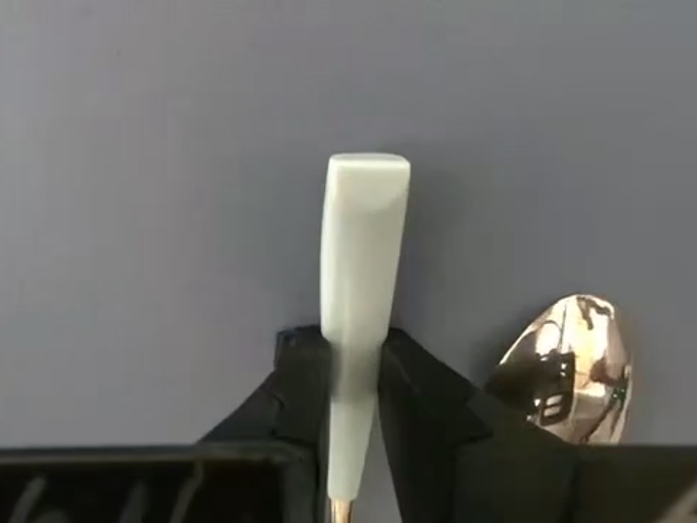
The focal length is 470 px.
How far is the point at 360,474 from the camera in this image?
0.376 ft

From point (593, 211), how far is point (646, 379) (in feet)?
0.156

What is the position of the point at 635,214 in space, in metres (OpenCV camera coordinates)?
(0.055, -0.009, 0.094)

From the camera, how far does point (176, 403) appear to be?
4.38 inches

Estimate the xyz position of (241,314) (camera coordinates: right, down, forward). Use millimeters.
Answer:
(-23, 12, 101)

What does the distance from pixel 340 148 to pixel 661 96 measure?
5.5 centimetres

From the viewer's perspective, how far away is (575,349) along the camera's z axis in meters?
0.103

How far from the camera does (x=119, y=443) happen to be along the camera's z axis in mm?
116

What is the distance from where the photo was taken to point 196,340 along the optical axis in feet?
0.338

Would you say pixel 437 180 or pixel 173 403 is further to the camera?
pixel 173 403

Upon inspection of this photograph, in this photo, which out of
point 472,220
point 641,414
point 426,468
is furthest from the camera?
point 641,414

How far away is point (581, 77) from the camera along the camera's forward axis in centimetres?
8.2

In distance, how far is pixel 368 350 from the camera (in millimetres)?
98

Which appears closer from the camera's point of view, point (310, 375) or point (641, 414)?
point (310, 375)

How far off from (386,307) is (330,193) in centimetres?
2.6

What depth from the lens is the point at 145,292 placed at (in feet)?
0.318

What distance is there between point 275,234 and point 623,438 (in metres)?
0.102
